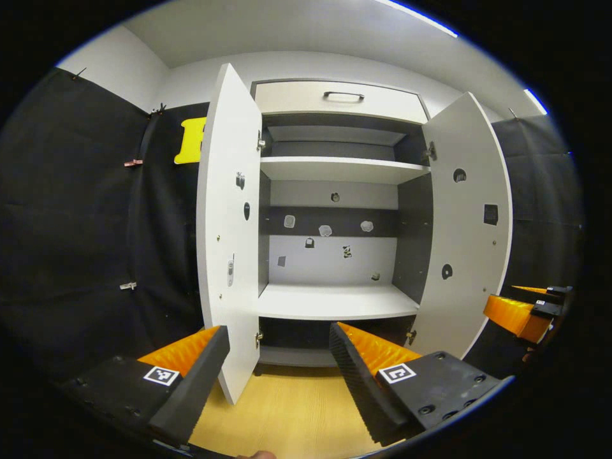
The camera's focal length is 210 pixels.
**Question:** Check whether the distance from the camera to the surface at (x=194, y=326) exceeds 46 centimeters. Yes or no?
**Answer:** yes

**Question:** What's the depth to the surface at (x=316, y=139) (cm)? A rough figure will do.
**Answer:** 69 centimeters from the camera.

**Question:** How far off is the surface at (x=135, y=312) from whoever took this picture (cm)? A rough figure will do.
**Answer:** Depth: 70 centimeters.

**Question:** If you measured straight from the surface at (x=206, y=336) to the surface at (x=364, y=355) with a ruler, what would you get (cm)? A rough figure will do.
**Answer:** 11 centimeters

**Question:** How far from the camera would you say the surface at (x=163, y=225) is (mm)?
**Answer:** About 751 millimeters from the camera.

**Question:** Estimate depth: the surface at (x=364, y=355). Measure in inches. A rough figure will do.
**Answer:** Looks like 4 inches.

